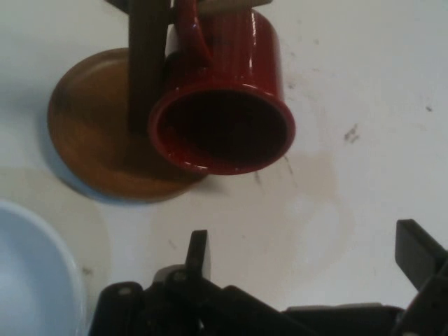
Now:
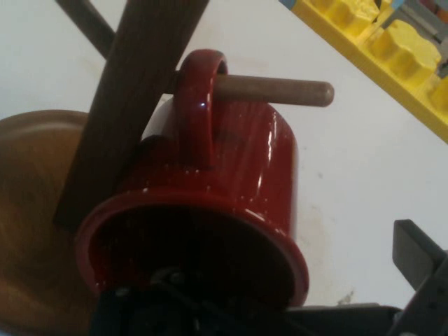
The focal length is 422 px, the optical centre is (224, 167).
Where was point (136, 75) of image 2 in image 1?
[149, 17]
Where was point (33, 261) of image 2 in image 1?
[123, 155]
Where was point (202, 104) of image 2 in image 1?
[194, 25]
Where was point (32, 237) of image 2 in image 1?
[118, 142]
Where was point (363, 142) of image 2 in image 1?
[353, 2]
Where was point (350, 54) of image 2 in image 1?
out of view
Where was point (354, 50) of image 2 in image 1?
out of view
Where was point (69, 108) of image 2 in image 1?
[107, 47]
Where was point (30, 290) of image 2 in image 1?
[128, 172]
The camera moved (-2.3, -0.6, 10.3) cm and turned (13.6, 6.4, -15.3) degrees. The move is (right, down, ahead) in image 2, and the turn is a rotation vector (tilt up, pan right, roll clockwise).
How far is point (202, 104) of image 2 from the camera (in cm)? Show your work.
Same point in image 1: (194, 25)
Lens distortion: small
With the camera's turn undone = (194, 25) rotated by (-13.6, -6.4, 15.3) degrees = (173, 119)
Disparity in x = 173 - 202 = -29 px
Pixels from centre = 173 - 224 = -51 px
Depth = (focal length · move right - pixels from centre · move ahead) / disparity = (422 · (-2.3) - (-51) · 10.3) / (-29) = (-970.6 - (-525.3)) / (-29) = -445.3 / (-29) = 15.4 cm
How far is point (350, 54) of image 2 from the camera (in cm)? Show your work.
Same point in image 1: out of view, so can't triangulate
Depth by eye ≈ 94.9 cm
